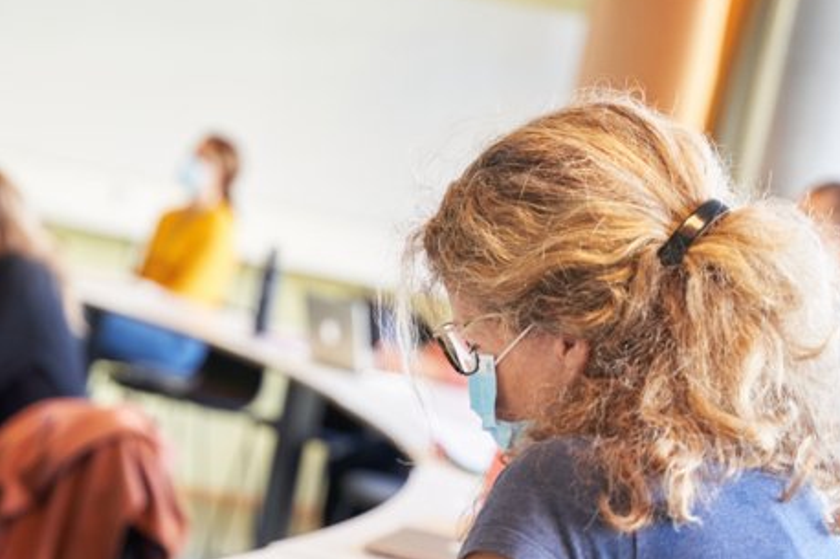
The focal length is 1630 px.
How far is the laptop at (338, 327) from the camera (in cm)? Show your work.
Opposite edges: (339, 297), (339, 368)
Real size ≈ 24.5 cm
Apparent size = 368 − 297 = 71 px
Depth = focal length × real size ÷ apparent size = 1630 × 24.5 ÷ 71 = 562.5 cm
